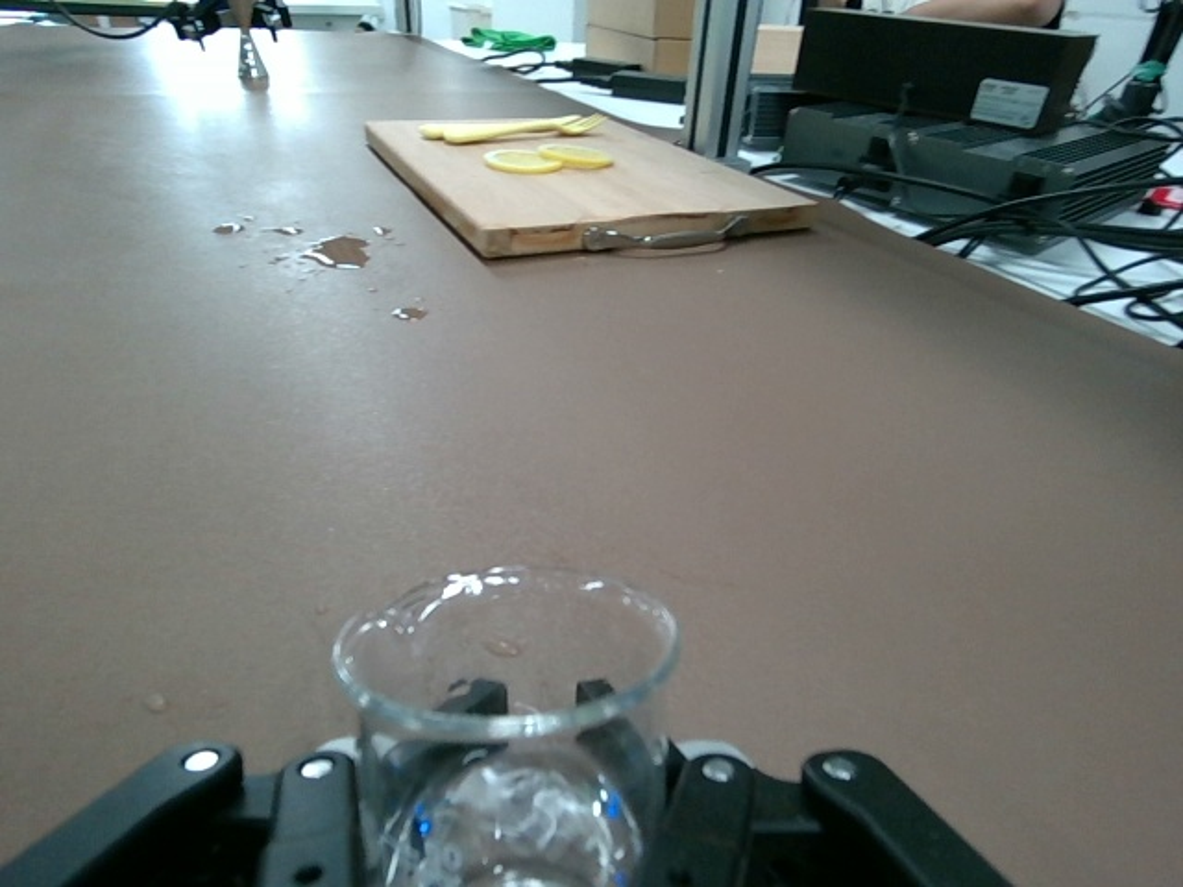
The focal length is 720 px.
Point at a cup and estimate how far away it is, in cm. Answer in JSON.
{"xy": [503, 684], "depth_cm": 14.3}
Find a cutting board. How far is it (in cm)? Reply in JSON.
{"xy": [658, 189], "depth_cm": 49.2}
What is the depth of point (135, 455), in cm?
23.2
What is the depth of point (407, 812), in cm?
10.1
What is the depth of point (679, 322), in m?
0.35
